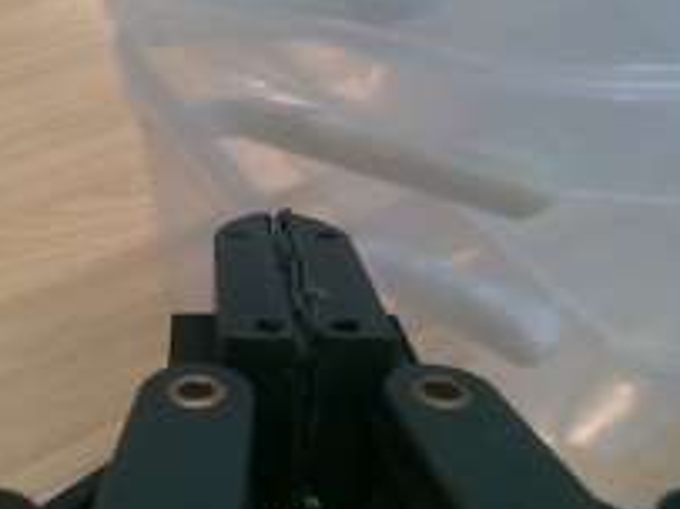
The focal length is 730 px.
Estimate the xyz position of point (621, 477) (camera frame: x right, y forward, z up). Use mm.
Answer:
(84, 244, -68)

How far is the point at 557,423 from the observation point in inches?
10.18

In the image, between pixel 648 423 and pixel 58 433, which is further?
pixel 648 423

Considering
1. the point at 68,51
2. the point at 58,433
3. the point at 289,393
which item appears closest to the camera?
the point at 289,393

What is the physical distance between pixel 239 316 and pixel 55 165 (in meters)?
0.25

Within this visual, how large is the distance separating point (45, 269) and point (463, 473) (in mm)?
235

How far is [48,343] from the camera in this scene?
24.3 centimetres

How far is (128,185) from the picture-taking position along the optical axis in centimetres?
30.1

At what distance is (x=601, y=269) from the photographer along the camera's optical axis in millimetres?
303

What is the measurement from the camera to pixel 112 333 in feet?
0.82

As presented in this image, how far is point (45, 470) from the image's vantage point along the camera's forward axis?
0.21m

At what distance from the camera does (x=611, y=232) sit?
31.0cm

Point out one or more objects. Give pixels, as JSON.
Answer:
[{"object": "box", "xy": [577, 85]}]

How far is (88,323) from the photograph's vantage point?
25.1 centimetres

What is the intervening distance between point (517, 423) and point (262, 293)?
34mm

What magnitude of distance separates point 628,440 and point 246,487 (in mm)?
221

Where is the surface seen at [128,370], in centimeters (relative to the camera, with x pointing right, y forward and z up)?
(-7.2, 24.1, -4.0)

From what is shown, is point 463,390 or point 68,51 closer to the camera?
point 463,390
